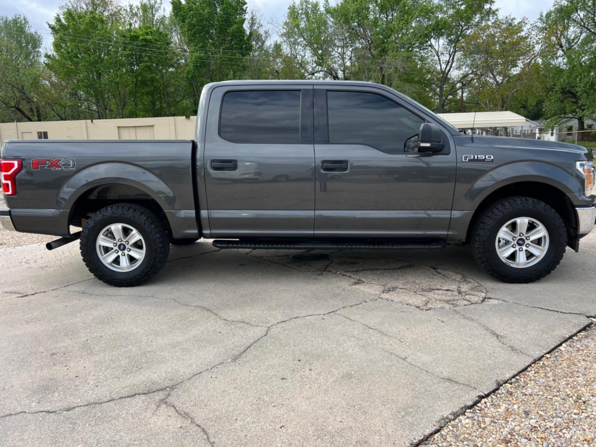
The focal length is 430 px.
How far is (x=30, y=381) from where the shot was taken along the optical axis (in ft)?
8.86

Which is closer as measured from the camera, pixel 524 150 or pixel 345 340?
pixel 345 340

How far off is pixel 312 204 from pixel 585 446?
2.82 meters

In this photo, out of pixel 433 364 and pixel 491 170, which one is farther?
pixel 491 170

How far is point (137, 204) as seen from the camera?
4535mm

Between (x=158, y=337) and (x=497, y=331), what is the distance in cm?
261

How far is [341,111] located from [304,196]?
0.93 meters

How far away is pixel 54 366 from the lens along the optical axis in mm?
2881

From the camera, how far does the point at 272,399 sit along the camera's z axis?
2477mm

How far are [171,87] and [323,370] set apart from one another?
42.1 metres

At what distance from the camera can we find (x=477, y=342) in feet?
10.3

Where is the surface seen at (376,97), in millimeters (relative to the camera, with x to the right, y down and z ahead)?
(778, -1261, 4289)

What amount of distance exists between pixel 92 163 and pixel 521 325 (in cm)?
411

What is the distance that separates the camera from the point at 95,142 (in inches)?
165

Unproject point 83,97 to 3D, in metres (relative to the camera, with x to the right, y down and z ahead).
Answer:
(-20.70, -12.15, 41.47)

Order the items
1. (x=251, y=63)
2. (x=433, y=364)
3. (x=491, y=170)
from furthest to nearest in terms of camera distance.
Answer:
(x=251, y=63) → (x=491, y=170) → (x=433, y=364)

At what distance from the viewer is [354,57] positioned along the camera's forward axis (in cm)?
3781

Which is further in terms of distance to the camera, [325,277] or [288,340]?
[325,277]

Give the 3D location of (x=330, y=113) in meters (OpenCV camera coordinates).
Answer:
(0.33, -1.11, 4.31)

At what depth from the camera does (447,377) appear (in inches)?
105

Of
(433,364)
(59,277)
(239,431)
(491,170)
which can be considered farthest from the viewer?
(59,277)

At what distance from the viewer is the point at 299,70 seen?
38.6 metres

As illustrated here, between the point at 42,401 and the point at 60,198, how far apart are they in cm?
234
